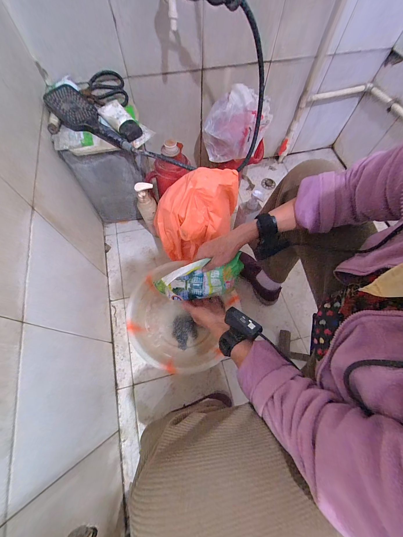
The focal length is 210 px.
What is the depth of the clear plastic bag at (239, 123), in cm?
75.2
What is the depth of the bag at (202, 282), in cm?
49.8
